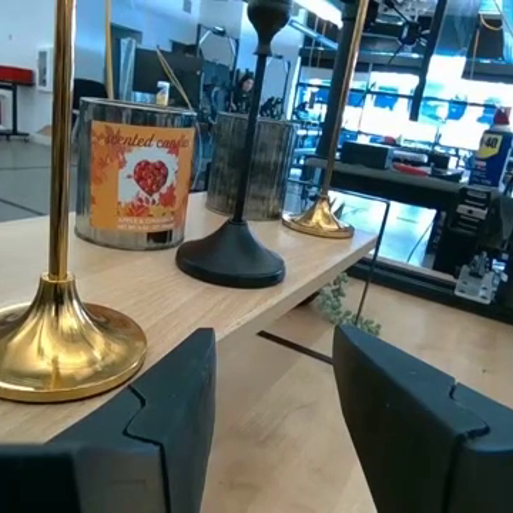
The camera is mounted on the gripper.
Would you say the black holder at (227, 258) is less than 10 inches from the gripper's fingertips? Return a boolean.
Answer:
True
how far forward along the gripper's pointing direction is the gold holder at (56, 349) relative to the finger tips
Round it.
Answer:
3 centimeters.
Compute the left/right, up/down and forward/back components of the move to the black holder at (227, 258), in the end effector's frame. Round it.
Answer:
1 centimeter to the left, then 3 centimeters down, then 15 centimeters forward.
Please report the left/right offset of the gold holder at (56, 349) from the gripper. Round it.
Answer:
7 centimeters to the left.
